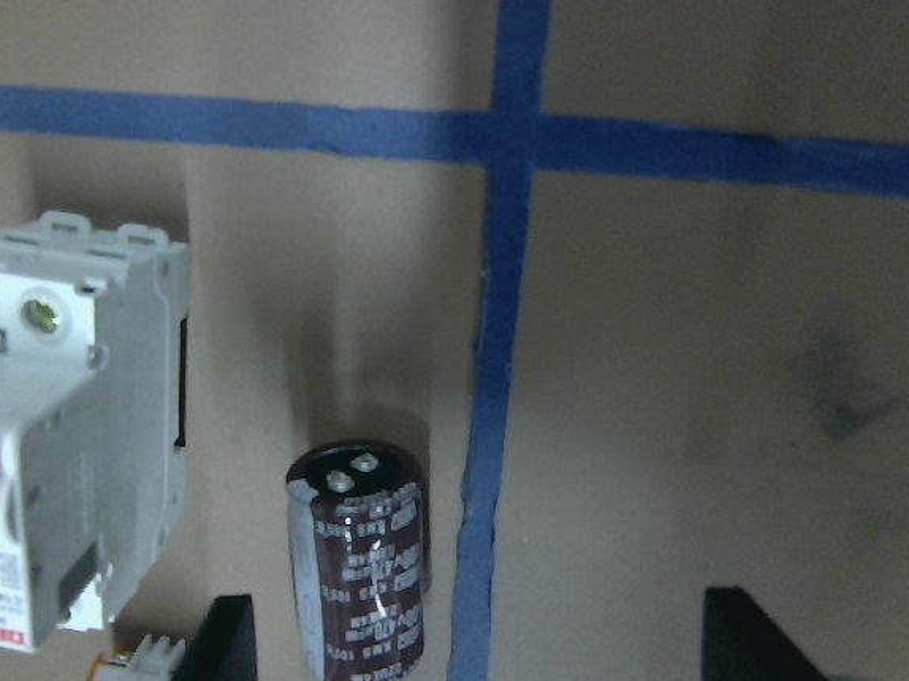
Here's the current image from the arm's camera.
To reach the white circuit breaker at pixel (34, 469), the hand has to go left.
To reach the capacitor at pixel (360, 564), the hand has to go left.
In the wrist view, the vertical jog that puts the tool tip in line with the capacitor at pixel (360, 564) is 0.4 inches up.
